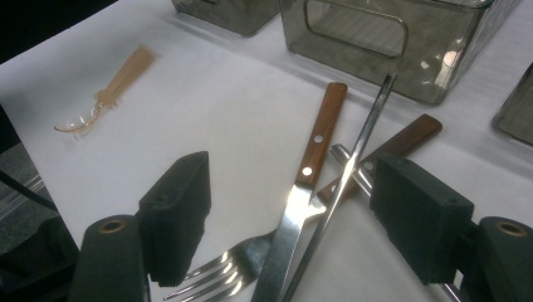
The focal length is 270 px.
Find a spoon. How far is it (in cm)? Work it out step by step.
Pixel: (137, 63)
Edges: (67, 131), (151, 52)
Apparent span = √((151 - 67)² + (131 - 52)²) = 115 px
Real span ≈ 12.0 cm
Depth = focal length · real span / apparent span = 270 · 12.0 / 115 = 28.2 cm
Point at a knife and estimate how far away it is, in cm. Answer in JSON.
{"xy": [274, 272], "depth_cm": 15.2}
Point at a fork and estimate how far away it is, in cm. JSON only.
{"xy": [231, 271], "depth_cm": 16.1}
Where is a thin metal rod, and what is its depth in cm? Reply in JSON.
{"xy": [352, 165], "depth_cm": 17.5}
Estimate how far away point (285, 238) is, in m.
0.16
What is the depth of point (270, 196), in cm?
18.8
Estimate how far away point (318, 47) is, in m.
0.24
